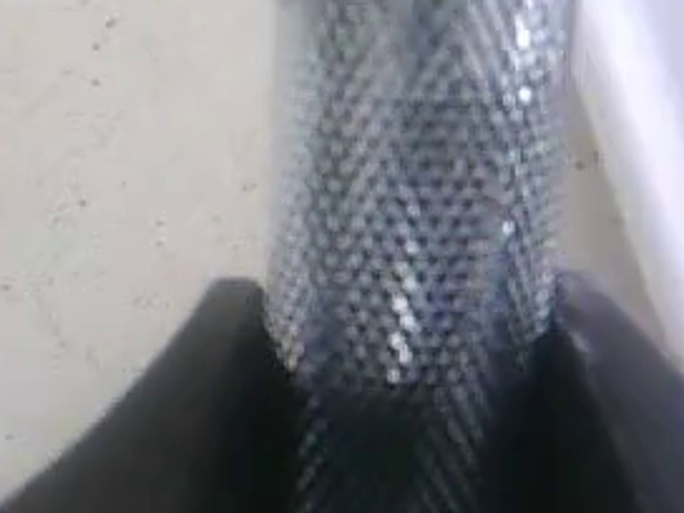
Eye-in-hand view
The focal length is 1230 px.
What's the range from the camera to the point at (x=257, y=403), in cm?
10.8 cm.
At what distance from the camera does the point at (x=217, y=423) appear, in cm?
9.6 cm.
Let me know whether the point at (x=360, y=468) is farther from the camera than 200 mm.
No.
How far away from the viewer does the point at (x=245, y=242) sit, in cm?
22.3 cm.
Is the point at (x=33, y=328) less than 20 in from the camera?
Yes.
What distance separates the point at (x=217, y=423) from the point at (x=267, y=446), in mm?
16 mm.
